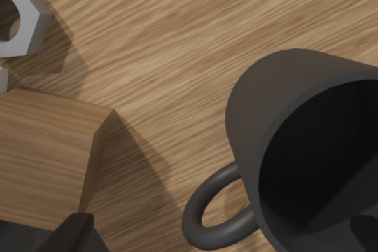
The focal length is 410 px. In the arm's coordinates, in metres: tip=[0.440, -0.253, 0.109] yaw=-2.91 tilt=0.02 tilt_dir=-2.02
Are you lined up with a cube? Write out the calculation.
Cube: at (36, 156)
Spot straight below the gripper: (205, 126)
Error right in the image ≈ -0.080 m
Error up in the image ≈ 0.000 m
Image right, in the arm's axes = (cos(yaw), sin(yaw)) = (cos(-2.91), sin(-2.91)) = (-0.973, -0.230)
Image up, in the arm's axes = (-sin(yaw), cos(yaw)) = (0.230, -0.973)
Move = error right * image right + error up * image up = -0.080 * (-0.973, -0.230) + 0.000 * (0.230, -0.973) = (0.078, 0.018) m
Goal = tip + move = (0.440, -0.253) + (0.078, 0.018) = (0.518, -0.235) m
Length of the move = sqrt(0.078^2 + 0.018^2) = 0.080 m
Lined up (within 0.02 m)? 0.080 >= 0.02, so no
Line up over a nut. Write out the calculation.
Nut: at (22, 42)
Spot straight below the gripper: (205, 126)
Error right in the image ≈ -0.093 m
Error up in the image ≈ 0.050 m
Image right, in the arm's axes = (cos(yaw), sin(yaw)) = (cos(-2.91), sin(-2.91)) = (-0.973, -0.230)
Image up, in the arm's axes = (-sin(yaw), cos(yaw)) = (0.230, -0.973)
Move = error right * image right + error up * image up = -0.093 * (-0.973, -0.230) + 0.050 * (0.230, -0.973) = (0.102, -0.027) m
Goal = tip + move = (0.440, -0.253) + (0.102, -0.027) = (0.542, -0.280) m
Length of the move = sqrt(0.102^2 + (-0.027)^2) = 0.106 m
Lined up before the move (within 0.02 m)? 0.106 >= 0.02, so no
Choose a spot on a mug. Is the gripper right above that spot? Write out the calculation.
Mug: at (314, 154)
Spot straight below the gripper: (205, 126)
Error right in the image ≈ 0.064 m
Error up in the image ≈ -0.015 m
Image right, in the arm's axes = (cos(yaw), sin(yaw)) = (cos(-2.91), sin(-2.91)) = (-0.973, -0.230)
Image up, in the arm's axes = (-sin(yaw), cos(yaw)) = (0.230, -0.973)
Move = error right * image right + error up * image up = 0.064 * (-0.973, -0.230) + (-0.015) * (0.230, -0.973) = (-0.066, 0.000) m
Goal = tip + move = (0.440, -0.253) + (-0.066, 0.000) = (0.374, -0.253) m
Length of the move = sqrt((-0.066)^2 + 0.000^2) = 0.066 m
Lined up (within 0.02 m)? 0.066 >= 0.02, so no
